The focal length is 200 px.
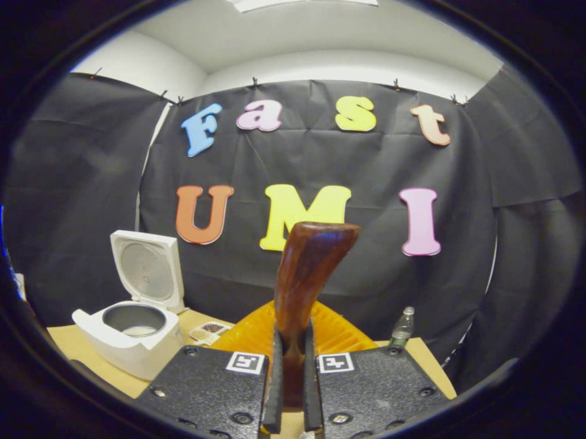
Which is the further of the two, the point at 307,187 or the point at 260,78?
the point at 260,78

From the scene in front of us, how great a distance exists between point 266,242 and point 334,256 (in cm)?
75.9

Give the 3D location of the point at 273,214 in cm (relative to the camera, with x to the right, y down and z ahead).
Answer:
(-8.2, -2.5, 83.8)

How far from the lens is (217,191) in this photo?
0.864 meters

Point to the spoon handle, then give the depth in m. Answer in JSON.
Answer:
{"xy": [308, 268], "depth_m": 0.081}

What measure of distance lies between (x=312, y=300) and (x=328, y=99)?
3.700 feet

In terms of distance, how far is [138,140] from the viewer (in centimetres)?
72.7

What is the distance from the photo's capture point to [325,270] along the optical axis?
0.267 feet

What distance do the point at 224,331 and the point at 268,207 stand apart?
2.005 ft

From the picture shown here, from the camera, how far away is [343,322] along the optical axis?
0.104 meters

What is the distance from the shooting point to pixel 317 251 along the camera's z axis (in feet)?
0.257

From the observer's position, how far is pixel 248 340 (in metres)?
0.086

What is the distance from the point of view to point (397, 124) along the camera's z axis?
0.783m

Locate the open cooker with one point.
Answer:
(129, 338)

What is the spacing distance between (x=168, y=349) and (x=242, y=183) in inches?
31.54

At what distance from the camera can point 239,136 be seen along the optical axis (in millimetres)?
905

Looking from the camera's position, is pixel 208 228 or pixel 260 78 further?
pixel 260 78

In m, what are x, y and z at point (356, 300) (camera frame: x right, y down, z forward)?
(0.258, 0.370, 0.704)

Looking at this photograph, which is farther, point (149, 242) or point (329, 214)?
point (329, 214)
